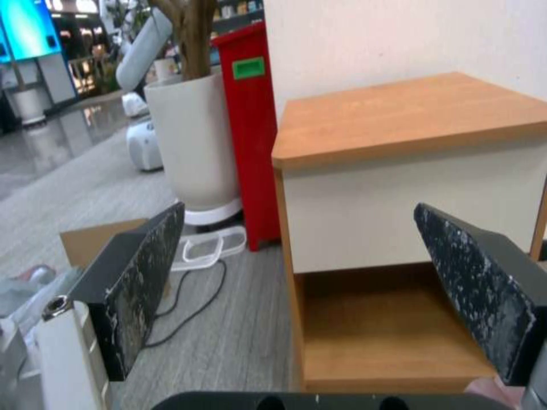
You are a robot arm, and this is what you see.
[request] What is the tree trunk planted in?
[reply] The tree trunk is in a large white pot.
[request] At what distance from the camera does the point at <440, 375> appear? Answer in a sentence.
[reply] The range from the camera to the point at <440, 375> is 529 mm.
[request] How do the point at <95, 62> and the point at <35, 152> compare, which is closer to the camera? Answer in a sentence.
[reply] Of the two, the point at <95, 62> and the point at <35, 152>, the one nearest the camera is the point at <35, 152>.
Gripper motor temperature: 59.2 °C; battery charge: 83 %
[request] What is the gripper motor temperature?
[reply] 59.2 °C
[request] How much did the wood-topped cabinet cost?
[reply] The photo can't show what the cabinet cost, so I can't tell.
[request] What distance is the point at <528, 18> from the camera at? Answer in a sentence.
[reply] Relative to the camera, the point at <528, 18> sits at a depth of 599 mm.
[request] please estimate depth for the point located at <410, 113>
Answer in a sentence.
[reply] Along the camera's viewing axis, the point located at <410, 113> is 438 mm out.
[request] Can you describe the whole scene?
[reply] Two dark gripper fingers reach into an indoor space with a grey floor. On the right is a small cabinet with a wooden top, a white front panel and an open compartment below. Further back are a tall red cabinet or bin with a green label, a large potted plant and a lit screen.
